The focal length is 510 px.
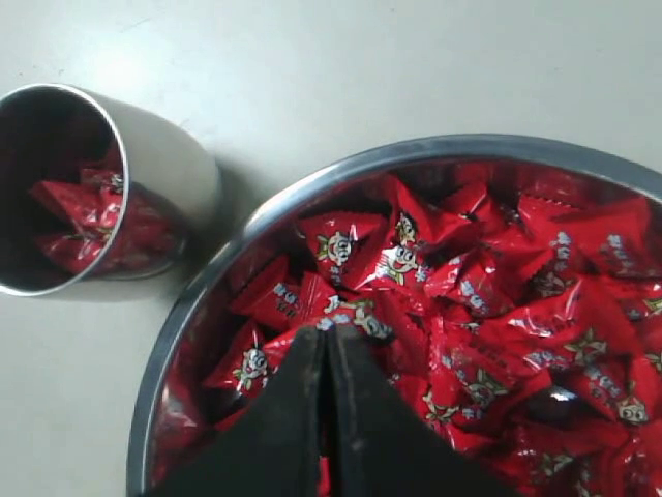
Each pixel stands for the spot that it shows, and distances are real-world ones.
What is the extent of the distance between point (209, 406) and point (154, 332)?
0.153ft

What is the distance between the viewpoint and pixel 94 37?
0.248 meters

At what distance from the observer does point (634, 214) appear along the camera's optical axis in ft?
0.494

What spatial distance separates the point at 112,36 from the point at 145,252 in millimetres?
133

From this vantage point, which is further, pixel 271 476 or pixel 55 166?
pixel 55 166

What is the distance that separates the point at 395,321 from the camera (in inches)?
7.49

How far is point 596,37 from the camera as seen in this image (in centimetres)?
19.1

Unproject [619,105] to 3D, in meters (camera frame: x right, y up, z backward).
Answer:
(0.106, 0.044, -0.188)

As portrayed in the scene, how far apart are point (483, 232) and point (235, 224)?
10.4 cm

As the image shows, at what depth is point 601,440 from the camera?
162 millimetres

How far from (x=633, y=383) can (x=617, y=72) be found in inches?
4.31

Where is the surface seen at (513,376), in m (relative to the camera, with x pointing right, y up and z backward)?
(0.058, -0.048, -0.163)

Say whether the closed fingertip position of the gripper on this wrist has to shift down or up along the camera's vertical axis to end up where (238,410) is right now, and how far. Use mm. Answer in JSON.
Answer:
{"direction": "down", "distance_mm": 39}

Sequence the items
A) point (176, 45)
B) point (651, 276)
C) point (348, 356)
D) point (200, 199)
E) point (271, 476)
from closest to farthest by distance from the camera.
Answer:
1. point (271, 476)
2. point (348, 356)
3. point (651, 276)
4. point (200, 199)
5. point (176, 45)

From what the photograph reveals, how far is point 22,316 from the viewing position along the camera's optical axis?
0.245 meters

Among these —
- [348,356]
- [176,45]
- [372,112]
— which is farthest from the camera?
[176,45]

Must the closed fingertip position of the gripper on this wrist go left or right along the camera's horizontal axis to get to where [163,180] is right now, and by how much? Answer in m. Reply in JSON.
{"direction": "left", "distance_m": 0.054}

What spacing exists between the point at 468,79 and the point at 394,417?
0.158 meters

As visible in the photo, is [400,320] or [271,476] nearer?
[271,476]

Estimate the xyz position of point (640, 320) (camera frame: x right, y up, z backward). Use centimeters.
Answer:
(9.9, -3.0, -16.3)

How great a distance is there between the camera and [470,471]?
64 millimetres

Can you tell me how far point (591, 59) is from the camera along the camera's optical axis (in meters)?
0.191

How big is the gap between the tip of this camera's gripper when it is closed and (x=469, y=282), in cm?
7.0

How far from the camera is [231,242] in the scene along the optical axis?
182mm

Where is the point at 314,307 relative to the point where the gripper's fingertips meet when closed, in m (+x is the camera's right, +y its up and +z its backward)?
(-0.005, 0.001, -0.072)

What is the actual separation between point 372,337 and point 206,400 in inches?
2.79
